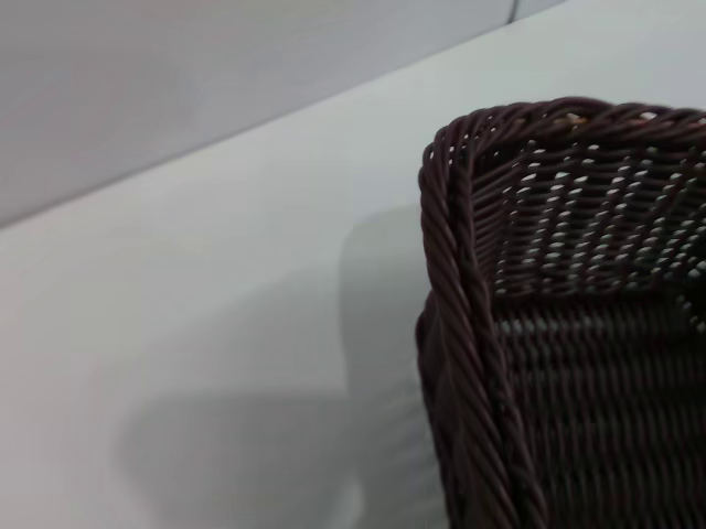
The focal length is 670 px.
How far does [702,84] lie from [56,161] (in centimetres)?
40.6

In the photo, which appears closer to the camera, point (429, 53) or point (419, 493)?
point (419, 493)

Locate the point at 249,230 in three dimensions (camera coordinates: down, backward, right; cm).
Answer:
(-2.1, -38.8, -5.5)

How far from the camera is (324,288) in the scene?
0.369 meters

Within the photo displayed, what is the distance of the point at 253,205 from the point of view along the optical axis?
39.6cm

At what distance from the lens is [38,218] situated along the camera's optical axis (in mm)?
384

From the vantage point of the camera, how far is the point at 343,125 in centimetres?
42.6

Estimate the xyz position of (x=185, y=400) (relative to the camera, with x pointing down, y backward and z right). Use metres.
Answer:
(0.067, -0.336, -0.080)

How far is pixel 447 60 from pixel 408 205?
12.1 cm

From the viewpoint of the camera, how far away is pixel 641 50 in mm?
467

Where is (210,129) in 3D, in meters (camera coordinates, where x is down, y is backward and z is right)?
(-0.082, -0.397, -0.080)

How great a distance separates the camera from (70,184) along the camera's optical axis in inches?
14.93

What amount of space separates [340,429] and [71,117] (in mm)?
205

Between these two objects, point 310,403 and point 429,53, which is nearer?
point 310,403

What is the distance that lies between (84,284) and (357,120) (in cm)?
19.1

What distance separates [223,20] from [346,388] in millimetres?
193

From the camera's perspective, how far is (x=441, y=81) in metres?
0.444

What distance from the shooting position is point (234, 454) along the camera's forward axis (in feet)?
1.058

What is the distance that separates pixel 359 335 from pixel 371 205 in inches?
3.30

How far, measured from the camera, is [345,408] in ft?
1.101
